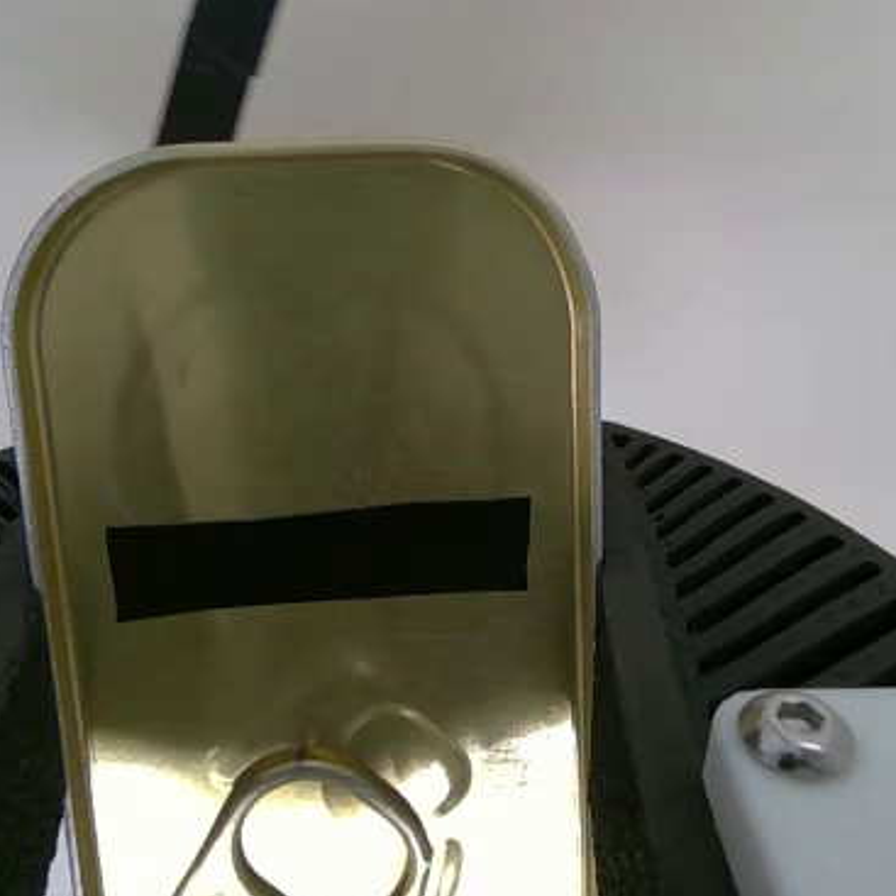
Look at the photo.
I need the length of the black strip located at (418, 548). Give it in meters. 0.040 m
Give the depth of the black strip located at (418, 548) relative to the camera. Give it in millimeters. 94 mm
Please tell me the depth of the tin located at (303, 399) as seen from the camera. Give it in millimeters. 92 mm
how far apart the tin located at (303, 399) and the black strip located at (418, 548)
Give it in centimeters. 1.8 cm
